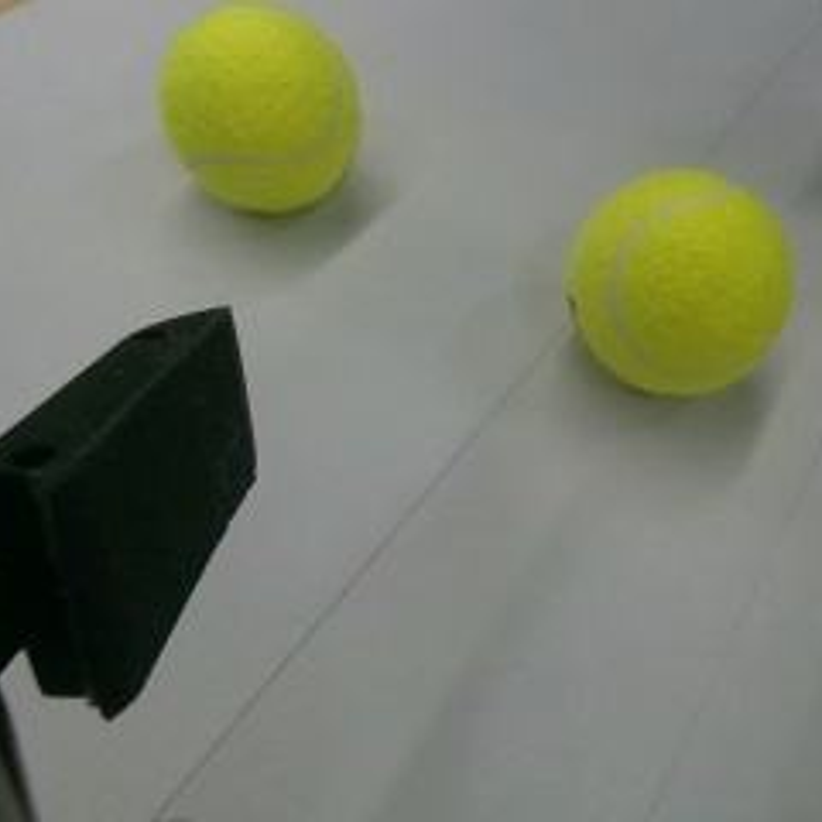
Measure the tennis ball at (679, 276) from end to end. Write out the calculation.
True size ≈ 6.3 cm
Opposite edges: (679, 169), (679, 392)
Size in pixels = 392 - 169 = 223 px
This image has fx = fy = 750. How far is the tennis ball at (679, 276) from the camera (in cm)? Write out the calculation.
Distance from the camera = focal length · true size / size in pixels = 750 · 6.3 / 223 = 21.2 cm
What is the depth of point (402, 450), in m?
0.220
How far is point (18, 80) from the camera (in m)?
0.305
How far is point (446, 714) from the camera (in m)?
0.179
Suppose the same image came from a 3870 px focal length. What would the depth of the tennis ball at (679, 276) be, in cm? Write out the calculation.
Distance from the camera = focal length · true size / size in pixels = 3870 · 6.3 / 223 = 109.3 cm
